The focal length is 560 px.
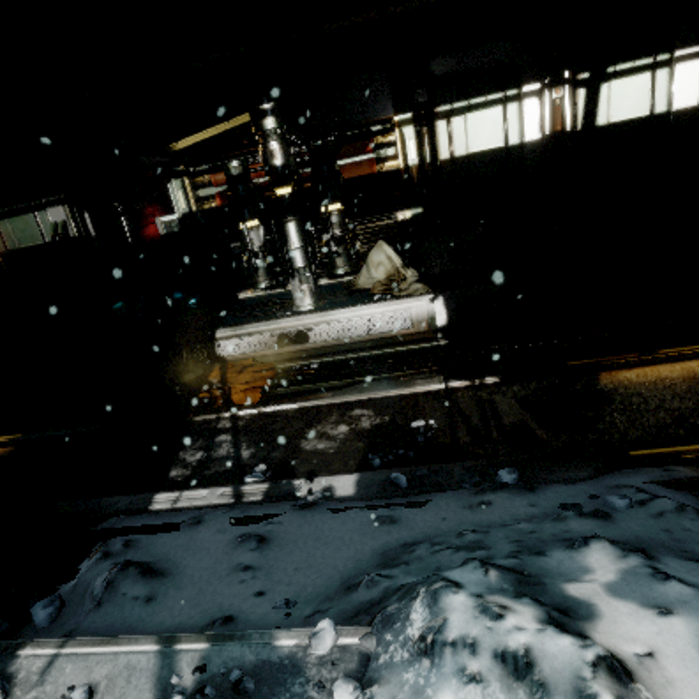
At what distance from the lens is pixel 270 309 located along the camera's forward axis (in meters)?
8.05

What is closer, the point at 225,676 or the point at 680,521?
the point at 225,676

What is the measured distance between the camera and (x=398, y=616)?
6.53 feet

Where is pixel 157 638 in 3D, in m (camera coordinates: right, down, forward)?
(-0.81, 1.22, 2.21)

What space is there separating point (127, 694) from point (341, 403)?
3724mm

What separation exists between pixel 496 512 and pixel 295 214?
5082 millimetres

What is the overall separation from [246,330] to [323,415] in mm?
2570

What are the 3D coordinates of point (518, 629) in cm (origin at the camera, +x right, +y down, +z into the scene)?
(51, 85, 163)

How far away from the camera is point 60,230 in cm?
901

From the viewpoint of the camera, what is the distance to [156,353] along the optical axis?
7.58 m

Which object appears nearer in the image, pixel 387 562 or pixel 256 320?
pixel 387 562

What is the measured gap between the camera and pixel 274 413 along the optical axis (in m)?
5.55

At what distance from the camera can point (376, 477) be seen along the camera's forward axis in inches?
156

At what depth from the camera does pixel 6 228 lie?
9.34 meters

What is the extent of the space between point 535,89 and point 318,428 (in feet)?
18.6

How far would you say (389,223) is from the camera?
886 cm

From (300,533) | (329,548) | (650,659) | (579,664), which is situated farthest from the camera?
(300,533)

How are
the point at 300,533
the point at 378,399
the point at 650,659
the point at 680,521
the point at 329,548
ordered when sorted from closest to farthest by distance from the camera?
the point at 650,659 → the point at 680,521 → the point at 329,548 → the point at 300,533 → the point at 378,399

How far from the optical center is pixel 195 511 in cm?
403

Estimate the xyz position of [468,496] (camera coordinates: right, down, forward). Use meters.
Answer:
(0.75, 0.94, 3.50)

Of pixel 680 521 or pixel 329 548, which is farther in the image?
pixel 329 548

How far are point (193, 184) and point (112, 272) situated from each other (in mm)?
2362

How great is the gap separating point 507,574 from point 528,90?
294 inches
